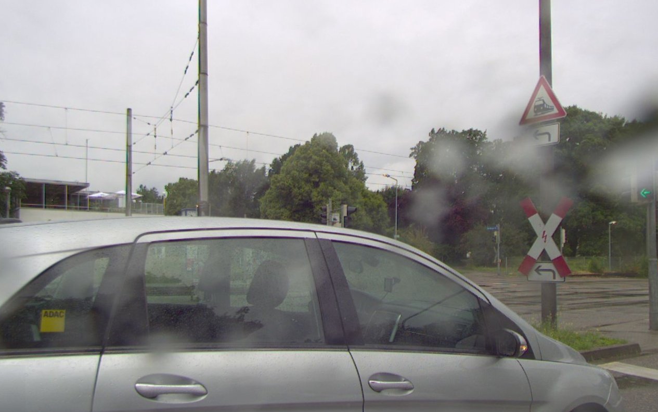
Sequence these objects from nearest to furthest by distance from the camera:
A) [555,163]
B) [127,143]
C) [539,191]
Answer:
[127,143] < [555,163] < [539,191]

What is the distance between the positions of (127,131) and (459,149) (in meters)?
59.1

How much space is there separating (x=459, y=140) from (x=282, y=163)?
2873 cm

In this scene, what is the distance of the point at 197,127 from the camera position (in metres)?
16.9

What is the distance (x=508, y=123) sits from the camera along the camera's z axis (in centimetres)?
880

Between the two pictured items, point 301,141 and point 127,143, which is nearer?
point 127,143

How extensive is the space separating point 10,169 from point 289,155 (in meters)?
32.3

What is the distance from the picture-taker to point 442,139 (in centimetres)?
8024

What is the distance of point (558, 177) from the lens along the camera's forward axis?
2184 inches

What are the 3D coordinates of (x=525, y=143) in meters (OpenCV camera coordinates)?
(3.33, -1.00, 8.86)

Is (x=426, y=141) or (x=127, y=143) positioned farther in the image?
(x=426, y=141)

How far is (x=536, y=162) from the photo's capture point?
5664 cm

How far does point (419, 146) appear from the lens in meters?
79.3

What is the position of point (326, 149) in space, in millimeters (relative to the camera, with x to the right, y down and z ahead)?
(-334, -6988, 66858)

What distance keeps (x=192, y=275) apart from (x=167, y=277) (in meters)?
0.09

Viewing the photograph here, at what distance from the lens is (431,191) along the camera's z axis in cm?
5853

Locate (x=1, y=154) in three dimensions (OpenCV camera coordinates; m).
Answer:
(-27.58, -4.12, 42.79)

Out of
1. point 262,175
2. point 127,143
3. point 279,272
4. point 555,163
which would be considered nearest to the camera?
point 279,272

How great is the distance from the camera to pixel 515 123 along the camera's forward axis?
8.79m

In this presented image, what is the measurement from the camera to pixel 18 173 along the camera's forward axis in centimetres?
4329

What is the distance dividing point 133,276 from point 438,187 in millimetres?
57943

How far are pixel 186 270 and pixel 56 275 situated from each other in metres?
0.43
